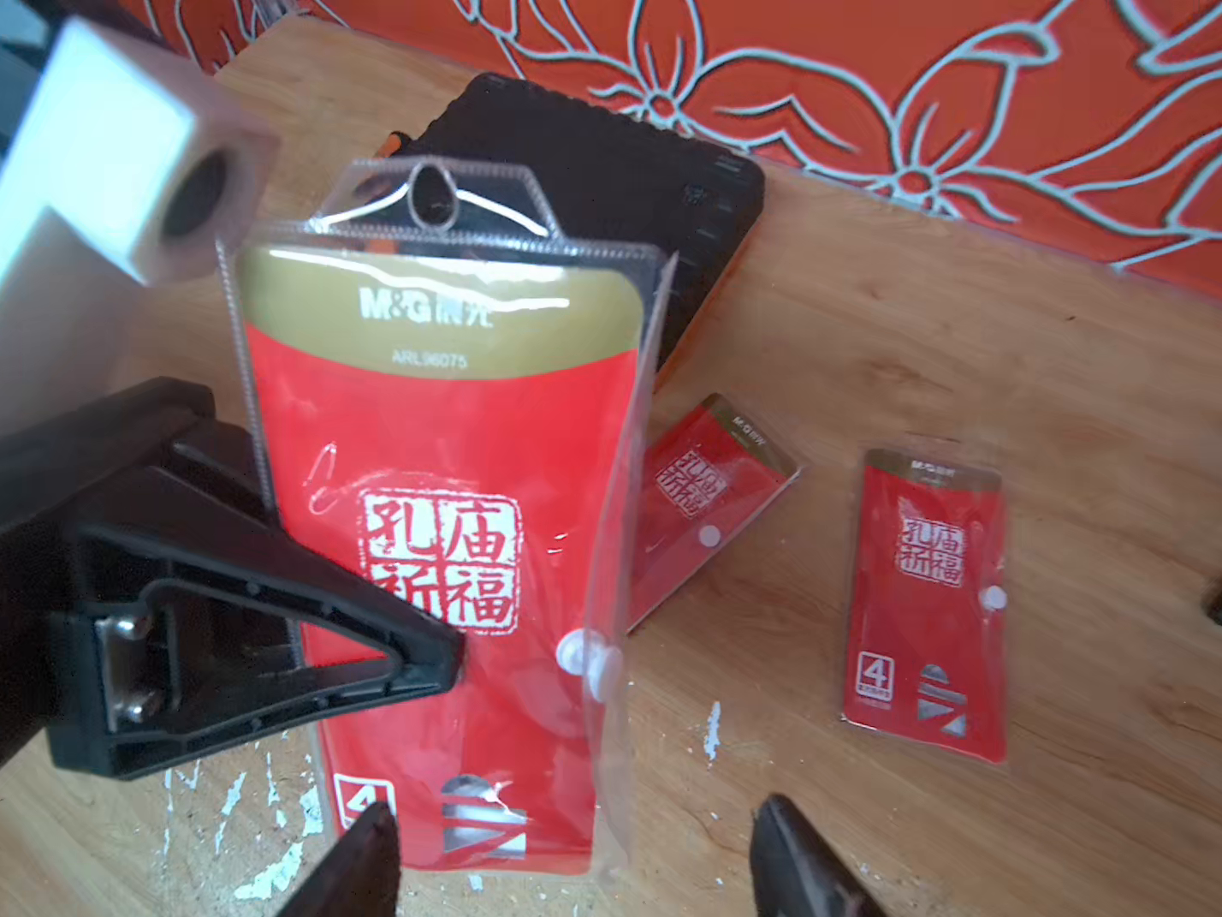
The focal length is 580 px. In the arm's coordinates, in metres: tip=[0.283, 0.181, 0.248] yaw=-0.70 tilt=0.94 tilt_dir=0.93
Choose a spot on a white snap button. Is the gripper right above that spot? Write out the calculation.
White snap button: at (590, 660)
Going straight down, the gripper lands at: (604, 826)
Offset right in the image ≈ -0.001 m
Offset up in the image ≈ 0.034 m
Image right, in the arm's axes = (cos(yaw), sin(yaw)) = (cos(-0.70), sin(-0.70)) = (0.765, -0.644)
Image up, in the arm's axes = (-sin(yaw), cos(yaw)) = (0.644, 0.765)
Move = offset right × image right + offset up × image up = -0.001 × (0.765, -0.644) + 0.034 × (0.644, 0.765) = (0.021, 0.027) m
New position = tip + move = (0.283, 0.181) + (0.021, 0.027) = (0.304, 0.208) m
Distance to move = √(0.021² + 0.027²) = 0.034 m
Lined up (within 0.02 m)? 0.034 ≥ 0.02, so no
